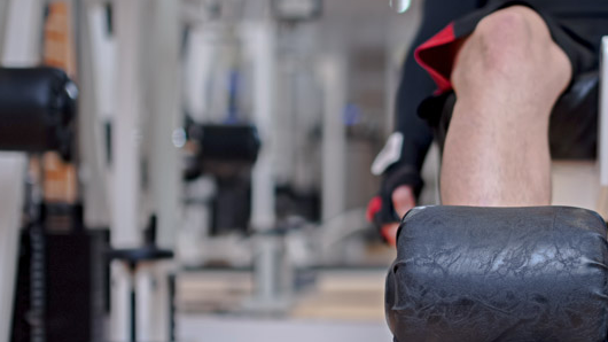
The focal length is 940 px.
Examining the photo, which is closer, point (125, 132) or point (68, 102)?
point (68, 102)

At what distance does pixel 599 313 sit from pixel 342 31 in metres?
3.87

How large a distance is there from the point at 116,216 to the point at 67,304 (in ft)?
0.92

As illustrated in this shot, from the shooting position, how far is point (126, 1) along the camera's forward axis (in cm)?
186

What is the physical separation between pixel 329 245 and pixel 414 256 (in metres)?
3.57

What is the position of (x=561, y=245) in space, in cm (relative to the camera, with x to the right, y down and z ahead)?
(19, 5, 67)

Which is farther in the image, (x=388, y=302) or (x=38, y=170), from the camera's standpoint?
(x=38, y=170)

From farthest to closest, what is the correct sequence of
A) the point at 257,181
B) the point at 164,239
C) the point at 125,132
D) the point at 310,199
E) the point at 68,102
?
1. the point at 310,199
2. the point at 257,181
3. the point at 164,239
4. the point at 125,132
5. the point at 68,102

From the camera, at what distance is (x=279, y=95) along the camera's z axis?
13.9 ft

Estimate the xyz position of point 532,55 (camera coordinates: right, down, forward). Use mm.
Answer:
(233, -118, 945)

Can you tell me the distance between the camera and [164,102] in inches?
83.1

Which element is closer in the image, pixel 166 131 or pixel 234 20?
pixel 166 131

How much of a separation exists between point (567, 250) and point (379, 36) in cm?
382

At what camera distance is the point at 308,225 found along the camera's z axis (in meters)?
4.15

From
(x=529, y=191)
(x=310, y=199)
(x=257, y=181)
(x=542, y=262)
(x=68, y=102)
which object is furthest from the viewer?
(x=310, y=199)

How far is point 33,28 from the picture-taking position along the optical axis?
176 cm

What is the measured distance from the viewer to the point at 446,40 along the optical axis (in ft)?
3.25

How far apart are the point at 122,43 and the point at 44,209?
551 millimetres

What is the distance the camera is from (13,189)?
68.1 inches

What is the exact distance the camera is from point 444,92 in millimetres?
1092

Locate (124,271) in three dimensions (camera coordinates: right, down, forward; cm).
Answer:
(-30, 17, 170)

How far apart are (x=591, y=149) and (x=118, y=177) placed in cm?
102

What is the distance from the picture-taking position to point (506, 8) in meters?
0.99
